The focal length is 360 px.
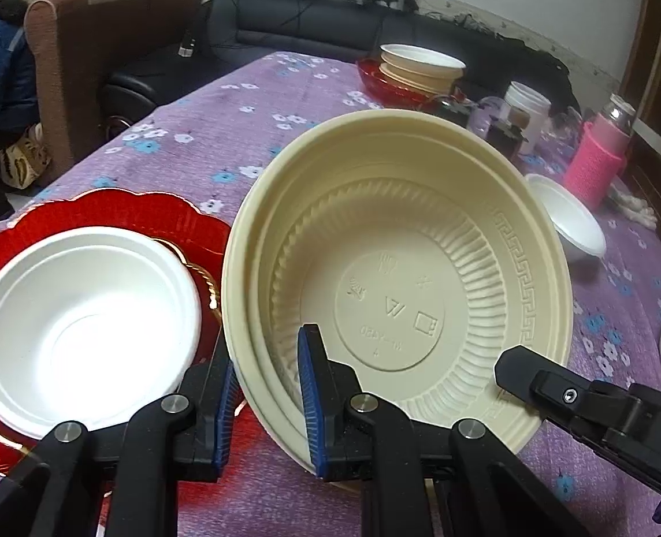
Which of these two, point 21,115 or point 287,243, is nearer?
point 287,243

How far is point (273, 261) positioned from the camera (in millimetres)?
128

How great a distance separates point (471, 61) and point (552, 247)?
1.550m

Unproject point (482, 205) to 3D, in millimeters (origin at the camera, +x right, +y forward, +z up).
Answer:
(73, 157, 28)

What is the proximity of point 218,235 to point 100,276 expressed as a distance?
8.0 centimetres

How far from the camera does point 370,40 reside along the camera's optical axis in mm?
1284

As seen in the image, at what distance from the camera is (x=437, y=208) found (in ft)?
0.547

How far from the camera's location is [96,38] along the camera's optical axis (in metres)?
0.893

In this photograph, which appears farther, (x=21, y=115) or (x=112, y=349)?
(x=21, y=115)

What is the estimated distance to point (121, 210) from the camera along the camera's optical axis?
21.1 cm

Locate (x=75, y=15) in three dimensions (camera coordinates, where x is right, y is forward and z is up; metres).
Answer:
(-0.821, 0.740, 0.861)

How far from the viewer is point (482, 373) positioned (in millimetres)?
151

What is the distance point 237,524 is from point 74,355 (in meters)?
0.133

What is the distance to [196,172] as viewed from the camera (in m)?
0.320

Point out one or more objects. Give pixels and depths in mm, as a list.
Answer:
- red plate (147, 217): 215 mm

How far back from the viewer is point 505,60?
1.268 meters

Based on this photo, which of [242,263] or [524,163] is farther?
[524,163]

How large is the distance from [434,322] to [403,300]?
2.0 cm
